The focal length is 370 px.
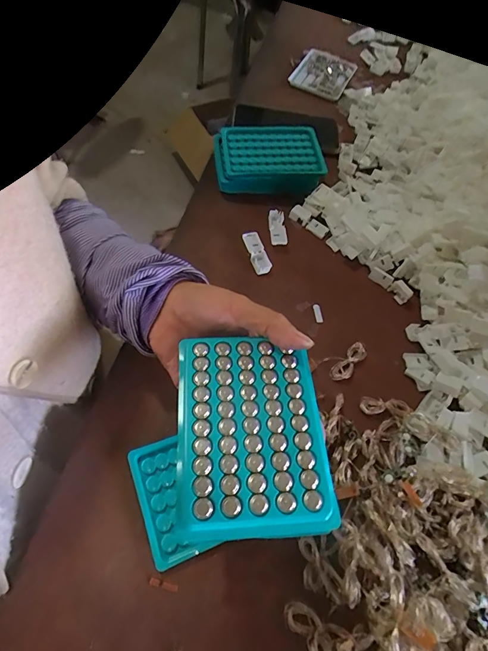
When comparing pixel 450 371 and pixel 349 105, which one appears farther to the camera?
pixel 349 105

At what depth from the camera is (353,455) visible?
358mm

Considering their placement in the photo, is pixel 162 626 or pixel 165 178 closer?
pixel 162 626

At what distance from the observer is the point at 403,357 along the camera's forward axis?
1.407 feet

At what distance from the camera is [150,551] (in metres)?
0.299

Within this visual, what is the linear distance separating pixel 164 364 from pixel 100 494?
0.125 m

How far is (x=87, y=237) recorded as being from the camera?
36.1 centimetres

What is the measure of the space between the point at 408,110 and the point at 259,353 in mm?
601

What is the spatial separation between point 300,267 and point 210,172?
203 millimetres

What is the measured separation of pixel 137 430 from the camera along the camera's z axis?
0.345 m

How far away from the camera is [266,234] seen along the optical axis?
18.90 inches

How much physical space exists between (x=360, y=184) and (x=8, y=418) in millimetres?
522

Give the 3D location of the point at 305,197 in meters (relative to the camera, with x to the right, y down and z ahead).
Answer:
(0.086, -0.179, 0.525)

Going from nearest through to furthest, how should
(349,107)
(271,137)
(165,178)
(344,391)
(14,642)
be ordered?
(14,642), (344,391), (271,137), (349,107), (165,178)

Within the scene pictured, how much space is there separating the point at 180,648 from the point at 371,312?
1.208 feet

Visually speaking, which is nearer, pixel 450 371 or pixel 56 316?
pixel 56 316

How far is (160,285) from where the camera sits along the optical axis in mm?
308

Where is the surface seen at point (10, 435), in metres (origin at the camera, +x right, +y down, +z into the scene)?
(-0.185, 0.087, 0.297)

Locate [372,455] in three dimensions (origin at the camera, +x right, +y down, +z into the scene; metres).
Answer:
(0.123, 0.124, 0.357)

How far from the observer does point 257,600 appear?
29.4cm

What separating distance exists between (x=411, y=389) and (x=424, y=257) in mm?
165

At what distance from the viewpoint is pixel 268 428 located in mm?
240

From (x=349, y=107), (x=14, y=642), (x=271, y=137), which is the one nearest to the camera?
(x=14, y=642)
